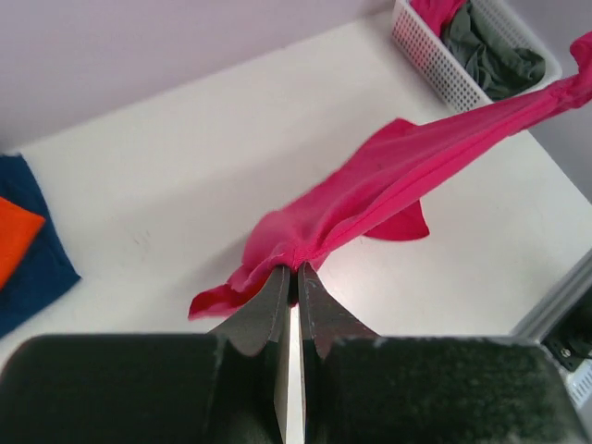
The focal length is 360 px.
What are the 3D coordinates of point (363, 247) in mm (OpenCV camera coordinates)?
(113, 34, 632)

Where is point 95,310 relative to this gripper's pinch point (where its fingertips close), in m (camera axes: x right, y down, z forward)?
(-0.285, 0.100, 0.360)

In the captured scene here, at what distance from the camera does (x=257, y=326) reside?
8.2cm

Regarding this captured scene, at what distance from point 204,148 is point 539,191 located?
70.2 cm

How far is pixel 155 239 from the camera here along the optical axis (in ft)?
1.838

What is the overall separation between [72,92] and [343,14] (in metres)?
0.555

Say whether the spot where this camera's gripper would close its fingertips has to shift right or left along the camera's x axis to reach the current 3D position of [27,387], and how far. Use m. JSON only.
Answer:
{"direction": "left", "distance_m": 0.021}

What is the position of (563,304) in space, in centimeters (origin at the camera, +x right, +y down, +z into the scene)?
(50.9, 14.7, 68.7)

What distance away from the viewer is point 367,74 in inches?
30.18

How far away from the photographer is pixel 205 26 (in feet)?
1.896

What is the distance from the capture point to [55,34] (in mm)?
447

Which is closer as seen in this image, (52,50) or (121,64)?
(52,50)

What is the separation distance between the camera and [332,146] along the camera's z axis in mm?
688

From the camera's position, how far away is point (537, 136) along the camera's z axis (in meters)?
0.864

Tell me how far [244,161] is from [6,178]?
353 millimetres

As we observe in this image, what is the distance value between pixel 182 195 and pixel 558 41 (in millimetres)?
831

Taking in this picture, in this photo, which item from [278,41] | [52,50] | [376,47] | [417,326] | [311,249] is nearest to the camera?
[311,249]

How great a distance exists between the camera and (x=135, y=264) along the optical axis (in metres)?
0.542

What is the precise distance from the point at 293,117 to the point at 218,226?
261 millimetres

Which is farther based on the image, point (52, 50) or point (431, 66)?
point (431, 66)

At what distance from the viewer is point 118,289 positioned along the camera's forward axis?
1.724ft

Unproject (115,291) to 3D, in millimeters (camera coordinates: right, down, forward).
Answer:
(-266, 93, 524)

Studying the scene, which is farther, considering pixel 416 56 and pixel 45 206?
pixel 416 56

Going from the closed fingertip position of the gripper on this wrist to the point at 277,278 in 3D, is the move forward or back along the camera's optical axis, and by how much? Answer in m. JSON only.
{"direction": "back", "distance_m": 0.029}

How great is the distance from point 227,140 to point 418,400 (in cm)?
65.2

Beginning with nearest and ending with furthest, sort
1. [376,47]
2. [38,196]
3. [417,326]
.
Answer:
[38,196] → [417,326] → [376,47]

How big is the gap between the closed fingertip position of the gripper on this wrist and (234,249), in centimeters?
44.5
